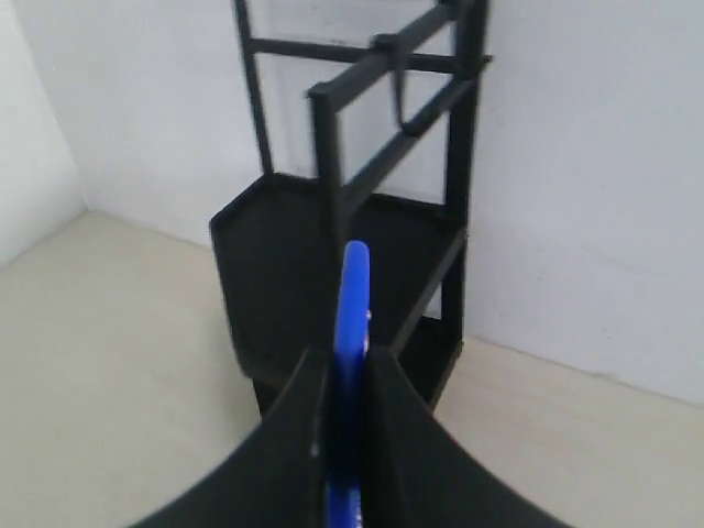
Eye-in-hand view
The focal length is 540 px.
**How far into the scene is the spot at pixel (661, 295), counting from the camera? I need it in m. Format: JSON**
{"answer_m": 0.468}

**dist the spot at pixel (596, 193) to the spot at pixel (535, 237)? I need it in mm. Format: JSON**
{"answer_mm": 72}

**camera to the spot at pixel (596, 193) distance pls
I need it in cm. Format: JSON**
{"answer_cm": 44.3}

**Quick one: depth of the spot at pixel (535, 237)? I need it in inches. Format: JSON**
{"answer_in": 19.6}

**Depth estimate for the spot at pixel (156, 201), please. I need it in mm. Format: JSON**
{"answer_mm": 806}

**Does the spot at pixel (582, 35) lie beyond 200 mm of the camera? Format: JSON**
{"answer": true}

